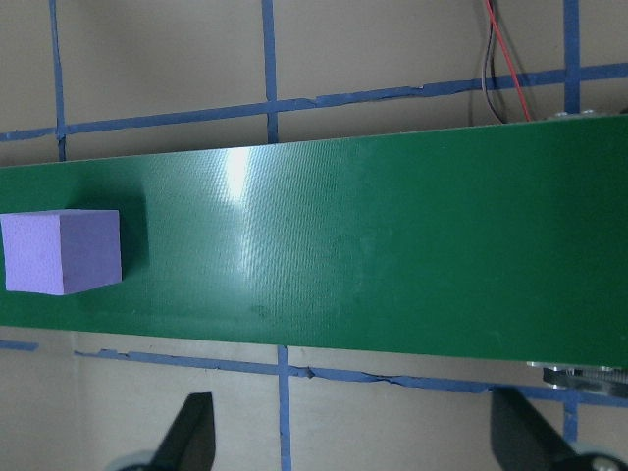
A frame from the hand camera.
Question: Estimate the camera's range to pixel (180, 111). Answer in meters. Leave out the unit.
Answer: 0.437

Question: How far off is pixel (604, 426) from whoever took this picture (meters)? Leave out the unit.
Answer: 0.341

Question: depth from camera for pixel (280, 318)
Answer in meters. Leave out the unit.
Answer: 0.340

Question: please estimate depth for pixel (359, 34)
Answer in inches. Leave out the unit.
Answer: 14.9

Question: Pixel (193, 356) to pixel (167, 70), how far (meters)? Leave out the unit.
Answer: 0.282

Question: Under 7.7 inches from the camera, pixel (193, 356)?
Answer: no

